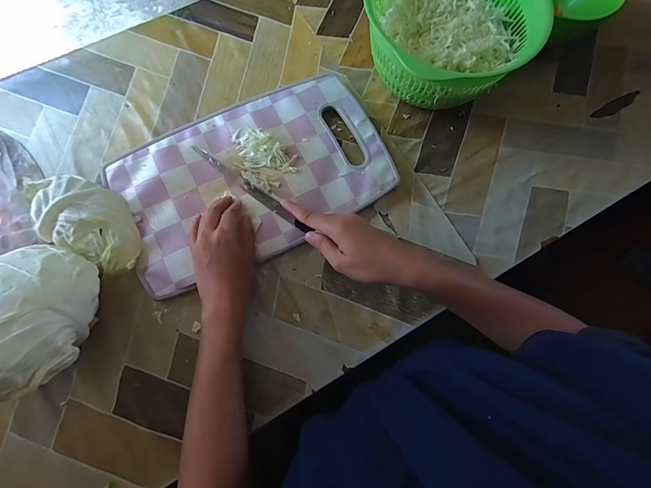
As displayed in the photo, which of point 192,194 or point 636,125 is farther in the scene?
point 636,125

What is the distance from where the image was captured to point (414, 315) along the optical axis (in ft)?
1.374

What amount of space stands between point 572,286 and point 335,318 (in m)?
0.803

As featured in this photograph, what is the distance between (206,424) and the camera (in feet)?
1.032

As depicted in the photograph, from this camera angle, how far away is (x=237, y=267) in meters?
0.371

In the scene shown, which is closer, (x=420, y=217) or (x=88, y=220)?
(x=88, y=220)

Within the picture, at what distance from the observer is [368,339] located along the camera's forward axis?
16.04 inches

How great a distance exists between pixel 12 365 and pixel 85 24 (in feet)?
7.058

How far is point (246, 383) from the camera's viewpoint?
38.6 cm

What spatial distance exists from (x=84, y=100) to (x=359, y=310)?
0.488 metres

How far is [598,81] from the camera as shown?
1.707 feet

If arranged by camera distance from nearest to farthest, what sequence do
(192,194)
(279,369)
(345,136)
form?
(279,369) < (192,194) < (345,136)

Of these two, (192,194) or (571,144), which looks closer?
(192,194)

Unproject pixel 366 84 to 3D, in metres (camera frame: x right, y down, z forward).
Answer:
(0.062, -0.240, 0.501)

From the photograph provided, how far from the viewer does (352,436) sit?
0.265 m

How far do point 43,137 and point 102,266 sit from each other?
9.24 inches

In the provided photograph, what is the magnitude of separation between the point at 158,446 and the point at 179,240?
9.14 inches

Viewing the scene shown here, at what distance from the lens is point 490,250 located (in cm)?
44.2

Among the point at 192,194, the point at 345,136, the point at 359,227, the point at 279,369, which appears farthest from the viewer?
the point at 345,136

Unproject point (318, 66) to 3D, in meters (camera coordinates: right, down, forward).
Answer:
(-0.011, -0.271, 0.508)

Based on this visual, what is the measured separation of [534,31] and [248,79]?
38.2 centimetres

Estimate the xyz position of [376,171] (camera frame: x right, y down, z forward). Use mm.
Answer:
(69, -99, 450)

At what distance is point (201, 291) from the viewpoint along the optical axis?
0.370m
